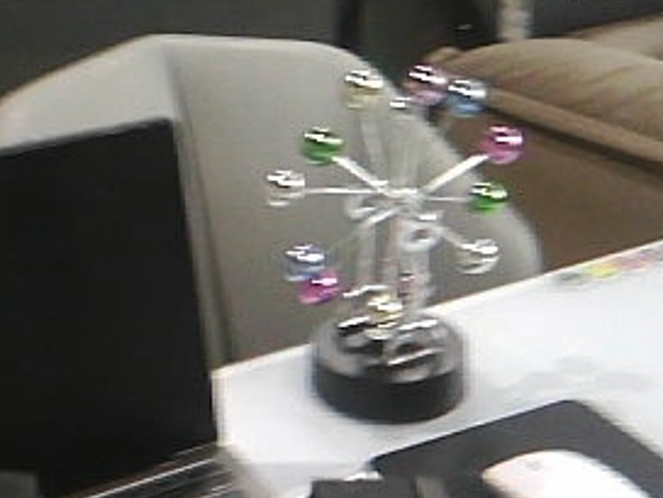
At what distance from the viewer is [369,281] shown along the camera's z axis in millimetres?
810

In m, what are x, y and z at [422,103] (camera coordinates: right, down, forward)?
(0.053, -0.086, 0.725)

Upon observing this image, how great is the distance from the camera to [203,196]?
1008 millimetres

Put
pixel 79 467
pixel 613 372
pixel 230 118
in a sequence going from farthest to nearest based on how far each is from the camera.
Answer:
pixel 230 118
pixel 613 372
pixel 79 467

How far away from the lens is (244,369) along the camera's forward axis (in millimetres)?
824

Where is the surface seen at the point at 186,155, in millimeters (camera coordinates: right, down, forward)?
(-123, -80, 1009)

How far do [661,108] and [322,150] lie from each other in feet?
3.18

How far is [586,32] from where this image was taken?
197.9 cm

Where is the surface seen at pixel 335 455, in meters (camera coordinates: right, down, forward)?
(0.002, 0.126, 0.735)

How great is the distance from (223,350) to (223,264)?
73 millimetres

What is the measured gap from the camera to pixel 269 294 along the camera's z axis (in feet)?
3.30

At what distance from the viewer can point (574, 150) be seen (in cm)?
165.0

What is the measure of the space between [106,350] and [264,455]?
5.02 inches

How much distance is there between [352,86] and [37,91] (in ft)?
1.12

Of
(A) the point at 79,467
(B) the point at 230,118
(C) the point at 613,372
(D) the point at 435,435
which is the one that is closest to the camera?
(A) the point at 79,467

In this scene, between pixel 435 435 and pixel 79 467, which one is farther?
pixel 435 435

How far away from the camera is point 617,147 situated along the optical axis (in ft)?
5.23

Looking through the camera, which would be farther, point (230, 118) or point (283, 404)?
point (230, 118)

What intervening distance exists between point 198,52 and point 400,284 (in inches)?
13.31

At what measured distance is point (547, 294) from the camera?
932mm

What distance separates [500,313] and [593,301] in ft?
0.24

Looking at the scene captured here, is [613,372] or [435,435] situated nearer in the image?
[435,435]

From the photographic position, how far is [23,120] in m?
0.92
